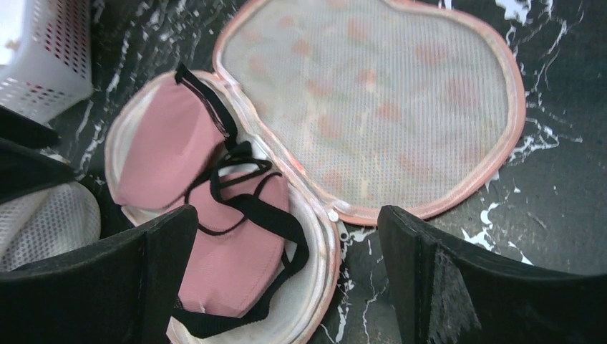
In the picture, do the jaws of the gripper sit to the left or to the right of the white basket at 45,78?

Right.

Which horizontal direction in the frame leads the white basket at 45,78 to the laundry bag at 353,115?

Right.

